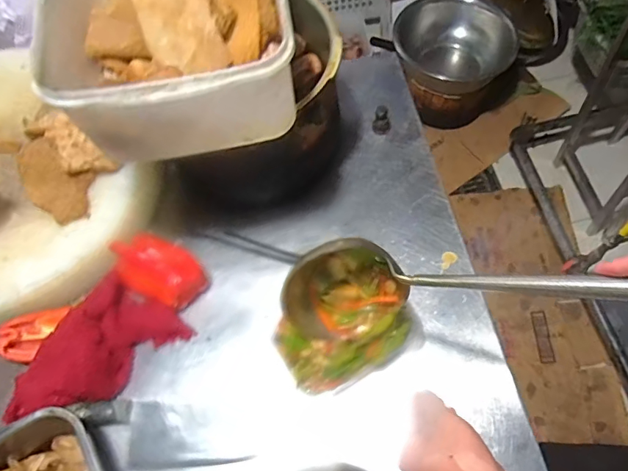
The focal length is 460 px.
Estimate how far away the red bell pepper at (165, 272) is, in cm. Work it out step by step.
Edge pixels: (111, 246), (208, 287)
True size ≈ 13.0 cm
Size in the image = √((208 − 111)² + (287 − 246)²) = 105 px
Depth = focal length × true size / size in the image = 460 × 13.0 / 105 = 57.0 cm
